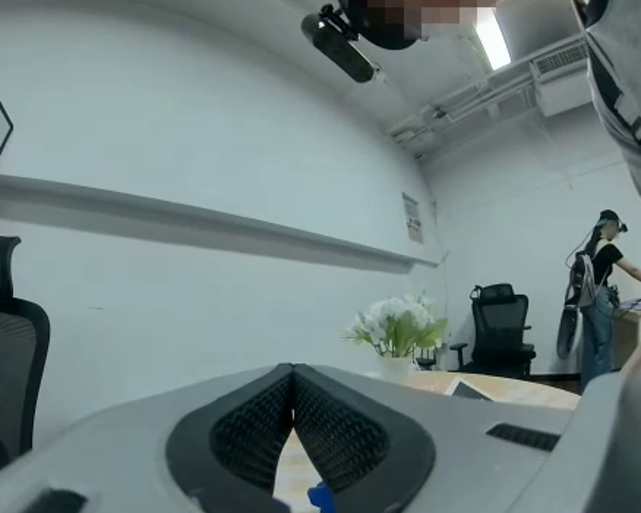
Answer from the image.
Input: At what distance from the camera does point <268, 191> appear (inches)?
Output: Somewhere near 47.1 in.
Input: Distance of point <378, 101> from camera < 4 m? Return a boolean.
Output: True
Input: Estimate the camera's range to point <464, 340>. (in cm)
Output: That's 238.4 cm.
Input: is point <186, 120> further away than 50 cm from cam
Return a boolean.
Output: True
